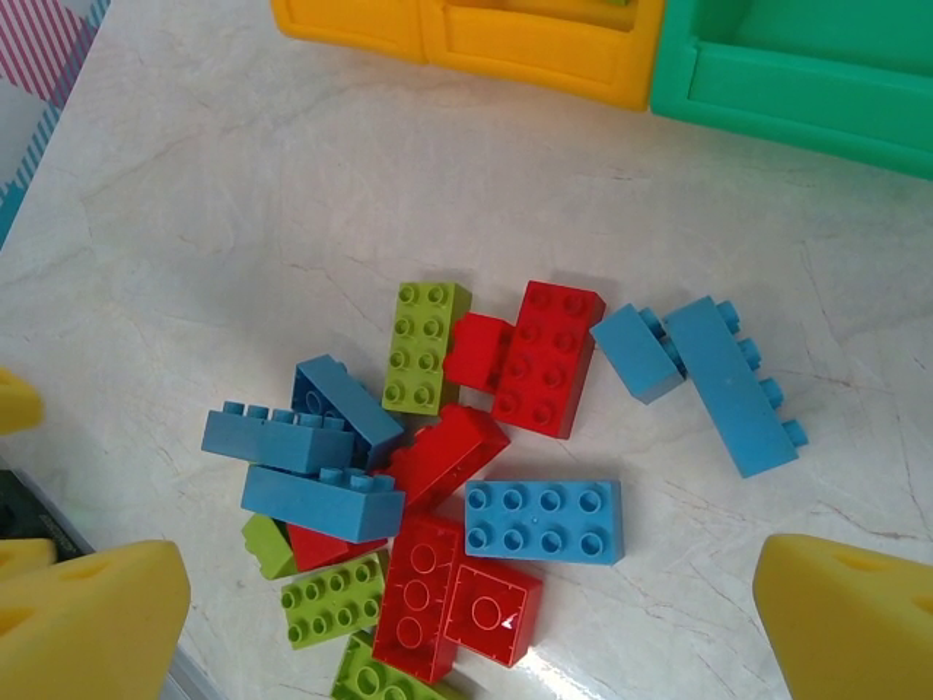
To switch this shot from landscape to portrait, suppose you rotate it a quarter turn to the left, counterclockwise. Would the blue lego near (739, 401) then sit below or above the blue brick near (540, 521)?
above
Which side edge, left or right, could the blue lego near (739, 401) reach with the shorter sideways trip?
right
